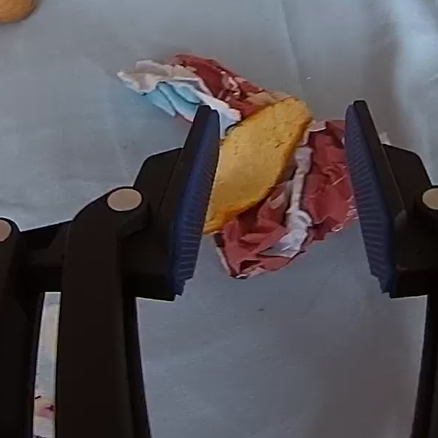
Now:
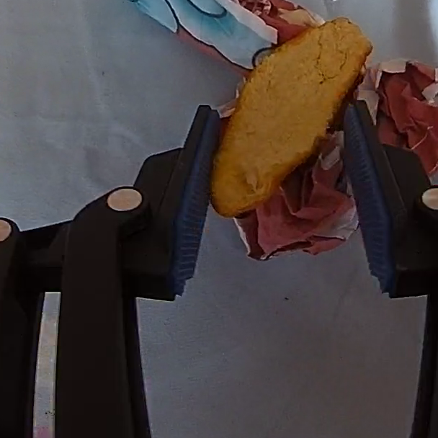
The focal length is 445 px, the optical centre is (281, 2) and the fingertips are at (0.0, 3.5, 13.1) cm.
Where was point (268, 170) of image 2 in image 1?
[228, 211]
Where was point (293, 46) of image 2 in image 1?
[252, 121]
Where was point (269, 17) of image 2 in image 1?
[237, 101]
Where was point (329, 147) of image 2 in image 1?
[279, 191]
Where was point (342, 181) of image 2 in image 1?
[289, 212]
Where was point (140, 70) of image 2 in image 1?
[150, 143]
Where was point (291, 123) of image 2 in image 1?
[252, 177]
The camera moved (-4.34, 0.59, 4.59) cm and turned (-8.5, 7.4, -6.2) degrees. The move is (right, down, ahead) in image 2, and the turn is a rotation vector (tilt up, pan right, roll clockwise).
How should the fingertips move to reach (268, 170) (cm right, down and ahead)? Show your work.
Match in image 1: (228, 211)
Lens distortion: significant, but it mostly cancels in the depth
Without the rotation = (228, 211) rotated by (8.5, -7.4, 6.2) degrees = (155, 130)
Parallax in x = 155 - 268 = -113 px
Pixels from centre = 155 - 281 = -126 px
Depth = (focal length * move right - pixels from centre * move ahead) / parallax = (445 * (-4.34) - (-126) * 4.59) / (-113) = (-1931.3 - (-578.34)) / (-113) = -1352.96 / (-113) = 12.0 cm
Right of the camera ~ -0.4 cm
Down from the camera ~ 4.7 cm
Offset = (right, down, depth) - fingertips = (-0.4, 4.7, 12.0) - (0.0, 3.5, 13.1) = (-0.4, 1.2, -1.1) cm
Between the fingers? yes
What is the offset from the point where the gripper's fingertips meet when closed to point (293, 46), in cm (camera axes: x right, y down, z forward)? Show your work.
Match in image 1: (252, 121)
Lens distortion: small
Without the rotation = (252, 121) rotated by (8.5, -7.4, 6.2) degrees = (186, 47)
Parallax in x = 186 - 293 = -107 px
Pixels from centre = 186 - 281 = -95 px
Depth = (focal length * move right - pixels from centre * move ahead) / parallax = (445 * (-4.34) - (-95) * 4.59) / (-107) = (-1931.3 - (-436.05)) / (-107) = -1495.25 / (-107) = 14.0 cm
Right of the camera = (x - centre x) * depth / focal length = (293 - 281) * 14.0 / 445 = 0.4 cm
Down from the camera = (y - centre y) * depth / focal length = (46 - 2) * 14.0 / 445 = 1.4 cm
Offset = (right, down, depth) - fingertips = (0.4, 1.4, 14.0) - (0.0, 3.5, 13.1) = (0.4, -2.1, 0.9) cm
Between the fingers? no
